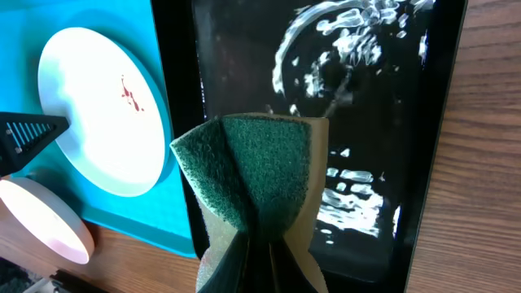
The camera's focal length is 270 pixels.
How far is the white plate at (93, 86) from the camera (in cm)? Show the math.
Actual size ≈ 19.6 cm
Edge pixels: (66, 29), (138, 195)
Apparent size = √((138 − 66)² + (195 − 29)²) = 181 px
Distance from the camera = focal length × actual size / apparent size = 270 × 19.6 / 181 = 29.2 cm
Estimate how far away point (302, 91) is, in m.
0.204
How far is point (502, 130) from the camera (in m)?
0.162
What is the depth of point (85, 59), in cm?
28.5
